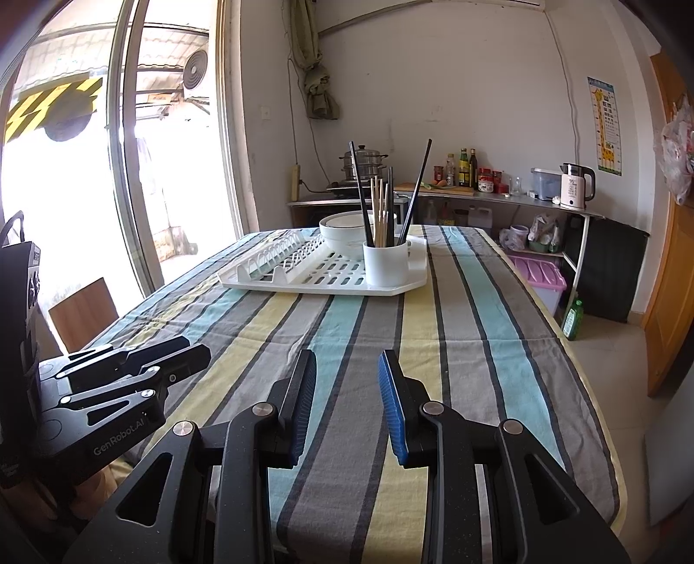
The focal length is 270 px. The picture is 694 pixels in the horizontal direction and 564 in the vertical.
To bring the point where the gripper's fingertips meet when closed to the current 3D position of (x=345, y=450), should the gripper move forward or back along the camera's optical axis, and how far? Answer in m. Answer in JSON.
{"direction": "forward", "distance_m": 0.049}

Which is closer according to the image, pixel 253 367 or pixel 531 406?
pixel 531 406

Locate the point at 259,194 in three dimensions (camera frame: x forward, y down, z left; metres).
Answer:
(1.348, -0.530, 0.469)

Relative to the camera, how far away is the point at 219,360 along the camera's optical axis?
0.282 m

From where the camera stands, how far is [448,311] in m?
0.335

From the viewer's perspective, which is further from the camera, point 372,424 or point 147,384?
point 372,424

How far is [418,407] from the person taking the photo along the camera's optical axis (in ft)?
0.266

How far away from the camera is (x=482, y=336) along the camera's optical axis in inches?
11.04

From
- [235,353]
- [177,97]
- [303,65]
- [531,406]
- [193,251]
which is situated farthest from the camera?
[193,251]

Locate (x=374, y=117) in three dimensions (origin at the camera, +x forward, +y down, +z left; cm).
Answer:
(153.8, -118.5, -20.0)

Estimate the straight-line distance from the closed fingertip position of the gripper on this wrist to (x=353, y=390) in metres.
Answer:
0.118

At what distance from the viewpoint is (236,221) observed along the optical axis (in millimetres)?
1385

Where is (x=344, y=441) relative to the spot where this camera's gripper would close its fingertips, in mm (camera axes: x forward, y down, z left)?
(56, 81, 2)

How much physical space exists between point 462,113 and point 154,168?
2.881 meters

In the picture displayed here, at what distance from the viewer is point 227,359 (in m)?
0.284

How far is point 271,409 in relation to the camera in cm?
7.7

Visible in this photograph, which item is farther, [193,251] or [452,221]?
[193,251]

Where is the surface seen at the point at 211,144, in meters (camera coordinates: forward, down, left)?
(1.230, -0.847, 0.770)

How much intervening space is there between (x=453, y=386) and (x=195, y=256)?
3399 millimetres

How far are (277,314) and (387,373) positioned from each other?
288 millimetres

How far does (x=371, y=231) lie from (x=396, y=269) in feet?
0.247

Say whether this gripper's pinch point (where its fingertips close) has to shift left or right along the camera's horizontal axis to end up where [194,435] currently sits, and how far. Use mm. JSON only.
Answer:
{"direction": "left", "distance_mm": 47}

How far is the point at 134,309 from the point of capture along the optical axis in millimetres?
419

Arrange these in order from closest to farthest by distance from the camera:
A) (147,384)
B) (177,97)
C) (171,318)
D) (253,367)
(147,384) < (253,367) < (171,318) < (177,97)

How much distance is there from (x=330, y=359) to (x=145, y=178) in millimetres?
2903

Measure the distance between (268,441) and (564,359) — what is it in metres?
0.305

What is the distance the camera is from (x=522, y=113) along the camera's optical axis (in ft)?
3.631
